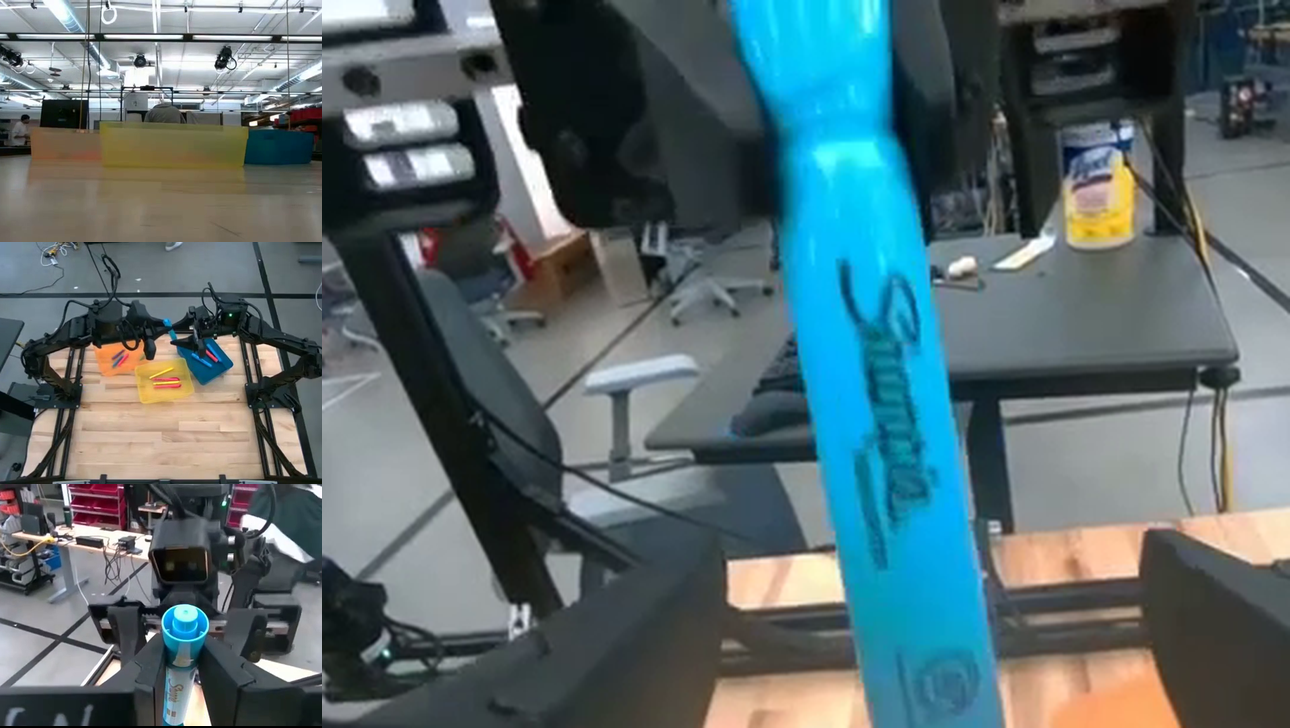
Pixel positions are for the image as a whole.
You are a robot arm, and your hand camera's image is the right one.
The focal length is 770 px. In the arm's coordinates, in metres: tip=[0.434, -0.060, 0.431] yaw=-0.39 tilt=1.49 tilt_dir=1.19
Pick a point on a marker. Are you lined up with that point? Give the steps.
Marker: pixel (874, 451)
Where the gripper would land if lowered straight down: (941, 561)
Gap right in the picture ≈ -0.006 m
Gap up in the picture ≈ -0.013 m (measured in the arm's xy plane; from this camera angle, the point appears above the landing spot)
Picture right, in the arm's axes = (cos(yaw), sin(yaw)) = (cos(-0.39), sin(-0.39)) = (0.925, -0.380)
Picture up, in the arm's axes = (-sin(yaw), cos(yaw)) = (0.380, 0.925)
Move = gap right × picture right + gap up × picture up = -0.006 × (0.925, -0.380) + (-0.013) × (0.380, 0.925) = (-0.010, -0.010) m
New position = tip + move = (0.434, -0.060) + (-0.010, -0.010) = (0.424, -0.070) m
Length of the move = √((-0.010)² + (-0.010)²) = 0.014 m
Lined up (within 0.02 m)? 0.014 < 0.02, so yes
